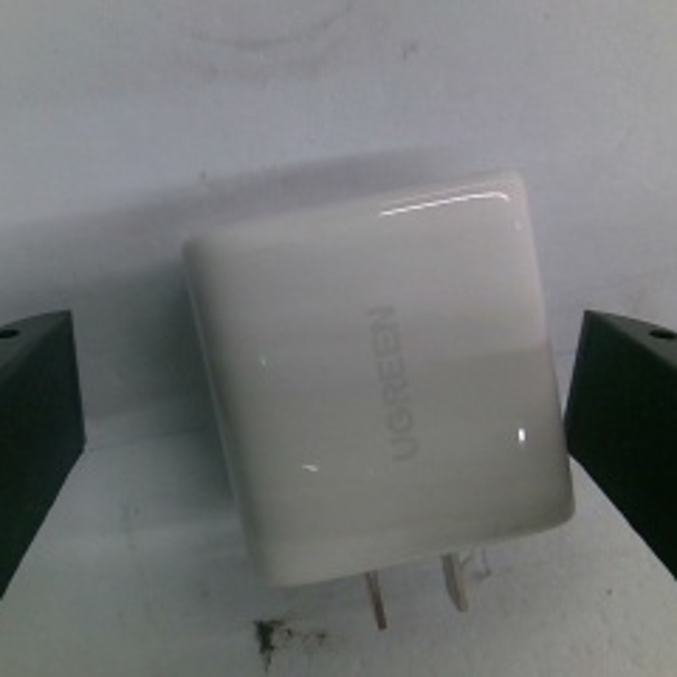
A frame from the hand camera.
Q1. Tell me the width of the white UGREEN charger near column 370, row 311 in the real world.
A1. 4.3 centimetres

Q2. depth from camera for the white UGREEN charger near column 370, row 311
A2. 7.5 centimetres

